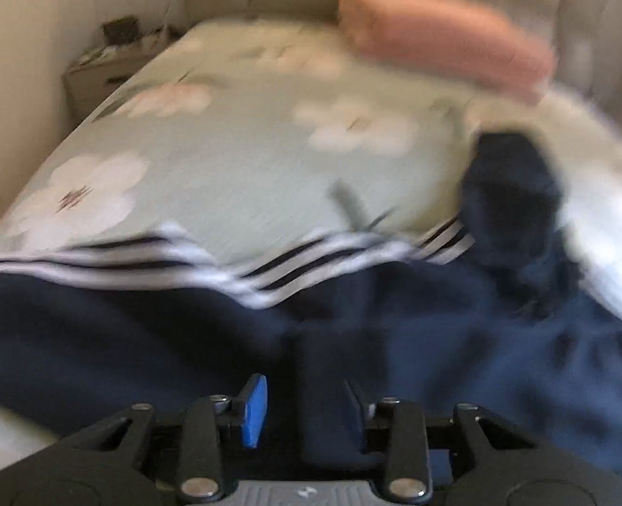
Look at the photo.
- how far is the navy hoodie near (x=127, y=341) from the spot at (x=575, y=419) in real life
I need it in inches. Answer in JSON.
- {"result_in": 14.0}
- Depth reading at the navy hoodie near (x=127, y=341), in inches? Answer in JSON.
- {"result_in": 8.5}
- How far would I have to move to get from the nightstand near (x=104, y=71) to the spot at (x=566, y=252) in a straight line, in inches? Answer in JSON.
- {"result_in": 62.0}
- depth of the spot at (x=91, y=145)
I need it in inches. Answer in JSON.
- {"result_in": 16.9}
